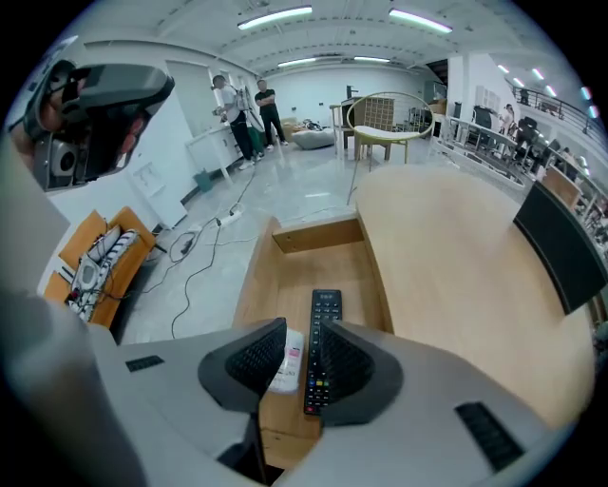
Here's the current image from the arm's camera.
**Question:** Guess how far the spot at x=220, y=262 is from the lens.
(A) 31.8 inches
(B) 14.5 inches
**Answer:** A

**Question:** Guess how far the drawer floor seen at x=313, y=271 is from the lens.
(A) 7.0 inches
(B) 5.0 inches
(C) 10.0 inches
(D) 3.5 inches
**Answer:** C

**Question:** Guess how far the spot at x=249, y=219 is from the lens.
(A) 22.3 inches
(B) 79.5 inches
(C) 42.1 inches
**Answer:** C

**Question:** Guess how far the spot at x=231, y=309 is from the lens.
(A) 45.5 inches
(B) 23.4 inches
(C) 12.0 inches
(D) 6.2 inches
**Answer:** B

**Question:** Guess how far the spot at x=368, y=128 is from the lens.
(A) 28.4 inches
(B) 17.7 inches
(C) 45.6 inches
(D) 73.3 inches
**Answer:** A

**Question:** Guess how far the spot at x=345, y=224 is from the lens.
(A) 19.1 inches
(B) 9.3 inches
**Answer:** B

